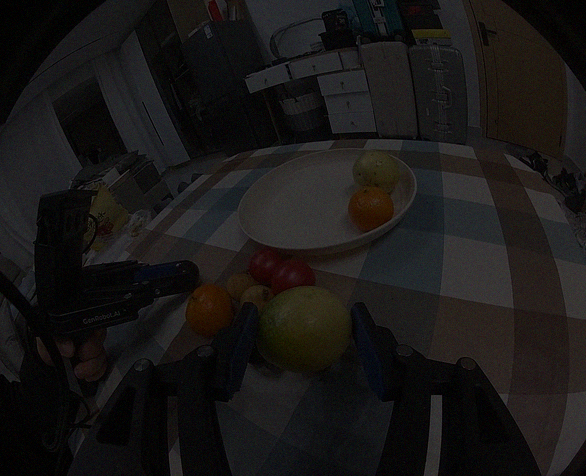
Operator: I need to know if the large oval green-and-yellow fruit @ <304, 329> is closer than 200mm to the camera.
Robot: Yes
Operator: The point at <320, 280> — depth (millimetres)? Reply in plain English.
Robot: Roughly 190mm.
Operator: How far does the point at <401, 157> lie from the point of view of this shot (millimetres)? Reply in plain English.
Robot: It's about 308mm away.
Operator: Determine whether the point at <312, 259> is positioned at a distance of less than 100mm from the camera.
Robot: No
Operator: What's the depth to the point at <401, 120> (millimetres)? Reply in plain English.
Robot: Close to 1309mm.
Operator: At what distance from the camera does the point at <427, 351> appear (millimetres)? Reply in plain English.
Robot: The point at <427, 351> sits about 122mm away.
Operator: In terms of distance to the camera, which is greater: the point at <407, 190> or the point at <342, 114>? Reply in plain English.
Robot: Farther: the point at <342, 114>
